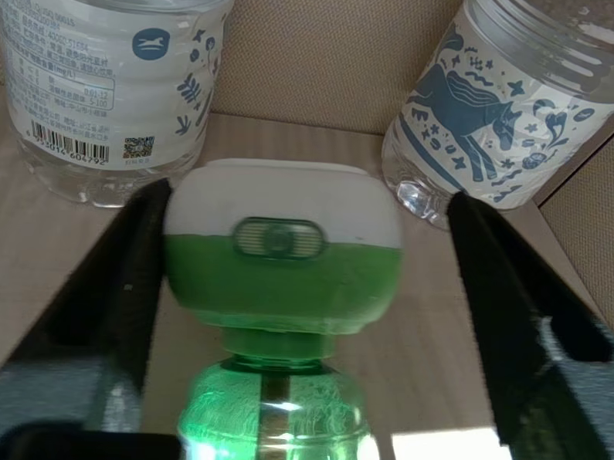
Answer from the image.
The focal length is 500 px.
[request] I want the one farther from the camera, the point at (330, 152) or the point at (125, 113).
(A) the point at (125, 113)
(B) the point at (330, 152)
[reply] (B) the point at (330, 152)
[request] What's the extra depth of the point at (433, 424) beyond the point at (115, 11)?
(A) 12mm
(B) 21mm
(C) 38mm
[reply] (C) 38mm
[request] What distance is the point at (357, 24) from the camera at?
(A) 81mm
(B) 133mm
(C) 219mm
[reply] (C) 219mm
[request] I'd like the distance from the camera to the point at (573, 150).
(A) 319mm
(B) 192mm
(C) 116mm
[reply] (B) 192mm
[request] How far into the scene is the point at (337, 22), counting from the camera?
(A) 119mm
(B) 217mm
[reply] (B) 217mm
